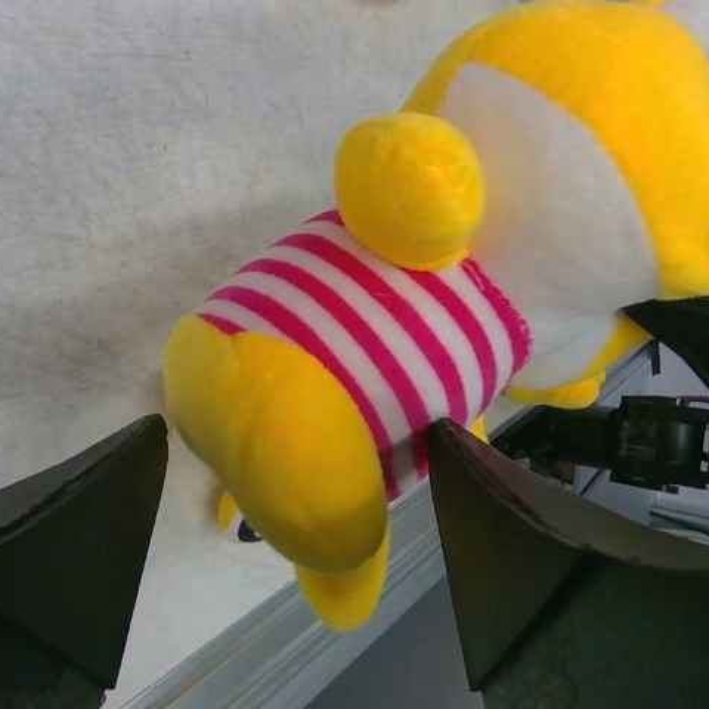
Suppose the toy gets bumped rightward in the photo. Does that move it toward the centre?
no

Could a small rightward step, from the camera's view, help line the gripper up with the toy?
yes

